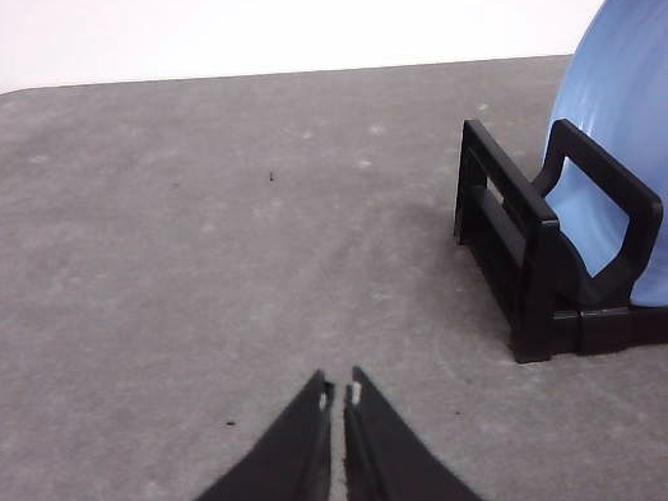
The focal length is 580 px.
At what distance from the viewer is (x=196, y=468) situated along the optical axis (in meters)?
0.242

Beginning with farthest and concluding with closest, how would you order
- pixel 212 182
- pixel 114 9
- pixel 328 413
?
pixel 114 9 > pixel 212 182 > pixel 328 413

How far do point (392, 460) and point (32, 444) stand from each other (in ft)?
0.753

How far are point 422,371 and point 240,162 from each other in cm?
27.8

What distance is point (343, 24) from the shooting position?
67.1cm

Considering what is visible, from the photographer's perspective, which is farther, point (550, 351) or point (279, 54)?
point (279, 54)

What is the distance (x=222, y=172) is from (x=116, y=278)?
14.9cm

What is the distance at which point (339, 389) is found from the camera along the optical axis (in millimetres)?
112

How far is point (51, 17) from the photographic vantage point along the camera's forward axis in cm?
65.7

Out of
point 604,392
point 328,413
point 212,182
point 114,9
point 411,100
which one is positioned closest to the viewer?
point 328,413

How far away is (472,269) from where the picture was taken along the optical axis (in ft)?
1.143

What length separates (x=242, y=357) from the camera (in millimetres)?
294

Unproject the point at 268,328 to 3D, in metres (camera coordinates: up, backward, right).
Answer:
(-0.042, -0.313, -0.035)

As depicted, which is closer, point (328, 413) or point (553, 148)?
point (328, 413)

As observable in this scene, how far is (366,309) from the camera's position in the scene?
1.053 feet

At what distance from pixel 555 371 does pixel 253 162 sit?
0.306m

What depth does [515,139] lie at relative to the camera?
50.0 centimetres

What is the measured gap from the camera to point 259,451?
89 millimetres

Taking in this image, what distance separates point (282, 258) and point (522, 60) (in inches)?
18.40

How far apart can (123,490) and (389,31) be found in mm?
585

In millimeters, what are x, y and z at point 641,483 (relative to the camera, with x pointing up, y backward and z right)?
(-90, -225, 119)

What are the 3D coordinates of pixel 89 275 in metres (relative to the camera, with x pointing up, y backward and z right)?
(-0.016, -0.363, -0.152)
